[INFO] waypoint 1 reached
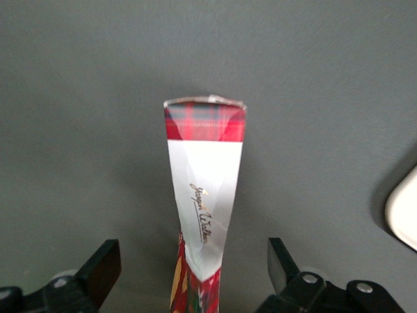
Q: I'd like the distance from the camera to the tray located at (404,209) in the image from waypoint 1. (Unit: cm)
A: 23 cm
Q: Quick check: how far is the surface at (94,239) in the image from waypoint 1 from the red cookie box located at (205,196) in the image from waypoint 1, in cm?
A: 19 cm
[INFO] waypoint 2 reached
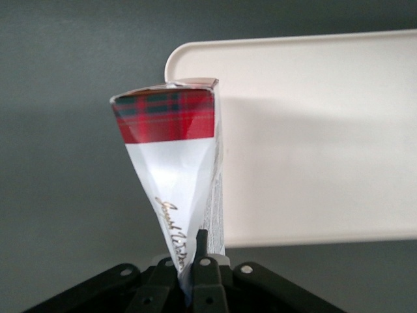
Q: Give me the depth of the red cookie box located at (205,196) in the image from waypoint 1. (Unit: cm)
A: 12 cm
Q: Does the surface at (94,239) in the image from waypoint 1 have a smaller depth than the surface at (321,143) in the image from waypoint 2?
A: Yes
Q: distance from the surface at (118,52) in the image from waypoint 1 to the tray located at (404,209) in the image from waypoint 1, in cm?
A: 29 cm
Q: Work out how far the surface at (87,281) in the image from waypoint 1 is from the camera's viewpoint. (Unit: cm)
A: 11 cm
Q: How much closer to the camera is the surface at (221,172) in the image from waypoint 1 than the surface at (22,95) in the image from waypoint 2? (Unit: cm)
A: 19 cm
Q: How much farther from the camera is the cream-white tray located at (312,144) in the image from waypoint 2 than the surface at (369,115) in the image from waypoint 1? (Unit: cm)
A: 10 cm
